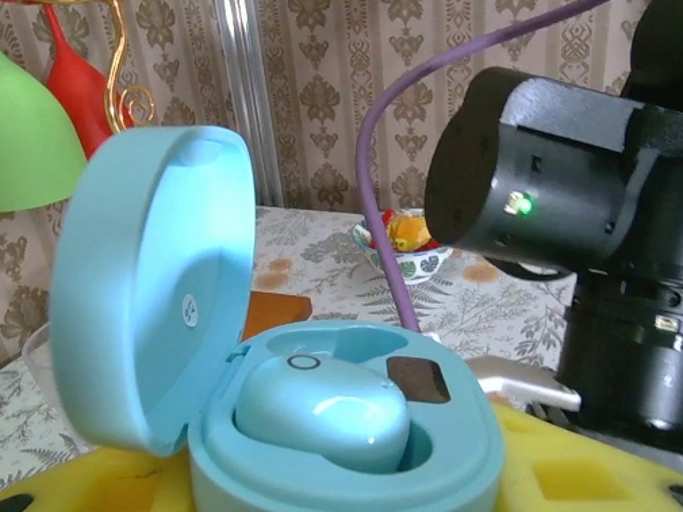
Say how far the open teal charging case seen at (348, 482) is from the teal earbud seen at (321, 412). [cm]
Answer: 0.9cm
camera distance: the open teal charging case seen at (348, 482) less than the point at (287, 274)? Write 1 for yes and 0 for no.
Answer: 1
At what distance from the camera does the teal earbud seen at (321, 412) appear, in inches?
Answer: 2.3in
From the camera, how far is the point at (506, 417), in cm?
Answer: 7.8cm
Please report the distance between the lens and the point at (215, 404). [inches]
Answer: 2.6in
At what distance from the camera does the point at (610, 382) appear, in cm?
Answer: 20.3cm
